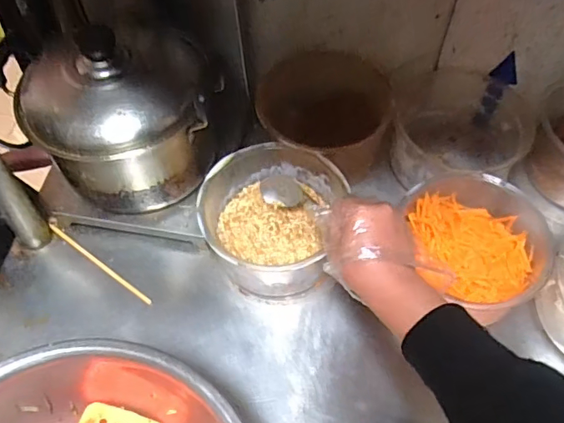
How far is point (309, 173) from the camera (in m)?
0.576
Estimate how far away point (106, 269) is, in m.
0.651
